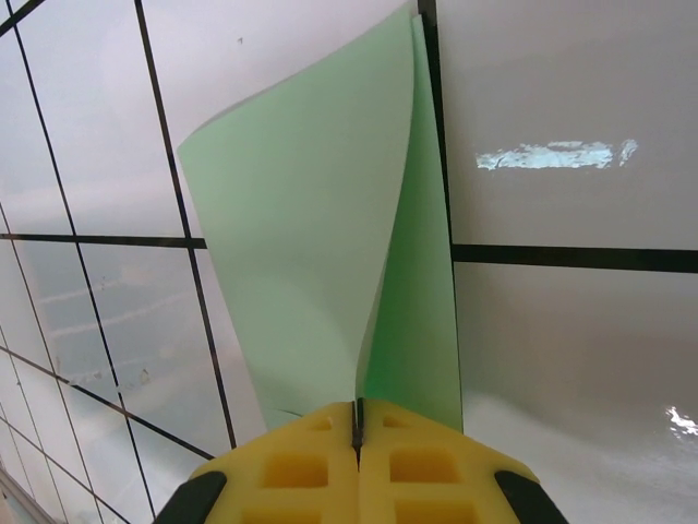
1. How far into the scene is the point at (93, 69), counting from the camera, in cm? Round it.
about 16 centimetres
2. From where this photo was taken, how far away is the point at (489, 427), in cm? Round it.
about 10 centimetres
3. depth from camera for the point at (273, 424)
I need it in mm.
about 158 millimetres
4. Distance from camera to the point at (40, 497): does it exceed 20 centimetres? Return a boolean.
true
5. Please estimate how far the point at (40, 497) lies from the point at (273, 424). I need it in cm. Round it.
about 45 centimetres
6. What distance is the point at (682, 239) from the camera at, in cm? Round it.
about 7 centimetres
